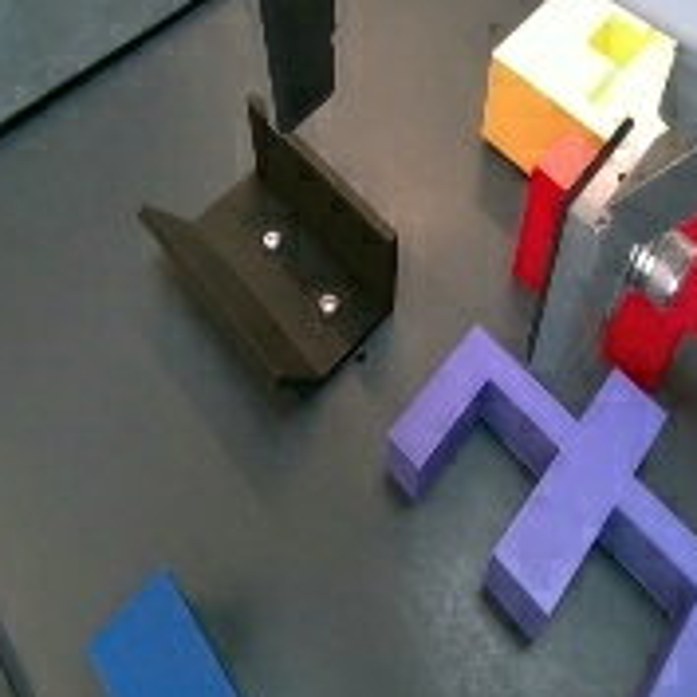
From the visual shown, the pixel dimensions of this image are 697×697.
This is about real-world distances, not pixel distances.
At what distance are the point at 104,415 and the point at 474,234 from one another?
0.229 metres

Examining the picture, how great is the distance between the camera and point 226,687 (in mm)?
242

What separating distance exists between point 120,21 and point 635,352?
397 millimetres

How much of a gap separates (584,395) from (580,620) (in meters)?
0.092

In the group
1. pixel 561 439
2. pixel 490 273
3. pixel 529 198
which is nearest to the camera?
pixel 561 439

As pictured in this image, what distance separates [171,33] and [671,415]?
15.88 inches

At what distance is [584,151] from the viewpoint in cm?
31.1

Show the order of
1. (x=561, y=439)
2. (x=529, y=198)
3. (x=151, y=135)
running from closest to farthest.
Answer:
1. (x=561, y=439)
2. (x=529, y=198)
3. (x=151, y=135)

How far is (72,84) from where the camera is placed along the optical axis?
452 millimetres

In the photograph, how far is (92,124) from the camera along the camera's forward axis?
1.425 feet

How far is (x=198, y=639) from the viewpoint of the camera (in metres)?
0.250

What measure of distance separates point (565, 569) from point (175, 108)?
0.342 metres

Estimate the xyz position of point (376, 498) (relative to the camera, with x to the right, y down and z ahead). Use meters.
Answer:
(0.014, 0.057, 0.311)

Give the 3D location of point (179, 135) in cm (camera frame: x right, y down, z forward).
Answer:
(-11.6, -11.0, 42.6)

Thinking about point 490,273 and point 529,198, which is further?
point 490,273

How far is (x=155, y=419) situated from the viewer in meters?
0.334

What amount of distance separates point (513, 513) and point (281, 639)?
121 mm

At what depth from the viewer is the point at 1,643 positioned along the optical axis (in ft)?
0.951

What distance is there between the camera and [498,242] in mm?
376

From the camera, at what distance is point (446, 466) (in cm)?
31.6

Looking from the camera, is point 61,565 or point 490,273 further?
point 490,273

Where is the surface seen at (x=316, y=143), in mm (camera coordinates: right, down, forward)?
(-21, -104, 418)
